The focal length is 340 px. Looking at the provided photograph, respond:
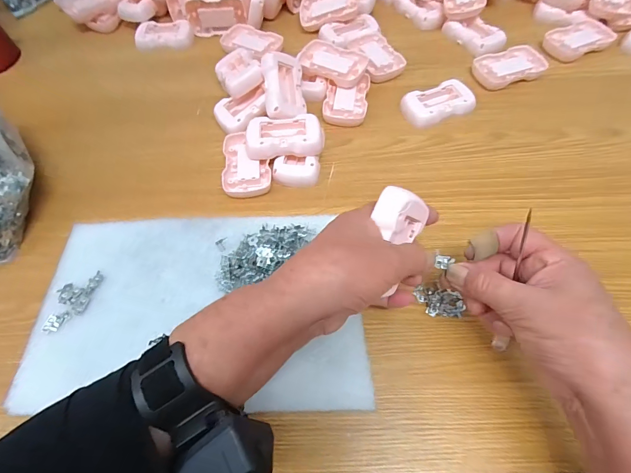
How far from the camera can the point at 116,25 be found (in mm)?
577

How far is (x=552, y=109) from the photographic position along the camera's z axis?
0.44m

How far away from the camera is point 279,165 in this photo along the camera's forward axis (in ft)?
1.27

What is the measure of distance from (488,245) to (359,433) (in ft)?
0.59

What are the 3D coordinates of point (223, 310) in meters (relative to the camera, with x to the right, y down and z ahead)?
(-0.054, 0.044, 0.199)

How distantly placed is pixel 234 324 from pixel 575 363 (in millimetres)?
200

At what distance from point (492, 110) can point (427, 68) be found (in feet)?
0.40

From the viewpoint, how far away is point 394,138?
16.76 inches

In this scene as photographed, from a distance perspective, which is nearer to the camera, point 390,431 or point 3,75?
point 390,431

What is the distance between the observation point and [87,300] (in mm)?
326

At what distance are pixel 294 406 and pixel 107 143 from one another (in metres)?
0.55

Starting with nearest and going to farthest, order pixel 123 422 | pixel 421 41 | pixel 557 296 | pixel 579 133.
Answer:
pixel 123 422
pixel 557 296
pixel 579 133
pixel 421 41

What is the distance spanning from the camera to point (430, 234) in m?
0.35

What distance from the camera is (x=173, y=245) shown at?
1.154 feet

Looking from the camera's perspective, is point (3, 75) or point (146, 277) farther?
point (3, 75)

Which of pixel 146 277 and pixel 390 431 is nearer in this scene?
pixel 390 431

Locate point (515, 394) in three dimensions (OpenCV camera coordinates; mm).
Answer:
(164, 130, 283)

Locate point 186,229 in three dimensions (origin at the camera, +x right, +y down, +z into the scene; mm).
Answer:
(-137, -7, 357)

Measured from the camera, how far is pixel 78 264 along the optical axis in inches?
13.50

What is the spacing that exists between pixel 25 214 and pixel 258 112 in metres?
0.29

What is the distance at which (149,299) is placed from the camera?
1.071 ft

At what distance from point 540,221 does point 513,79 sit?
0.21 m

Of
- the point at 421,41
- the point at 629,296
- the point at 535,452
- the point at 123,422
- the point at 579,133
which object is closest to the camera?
the point at 123,422
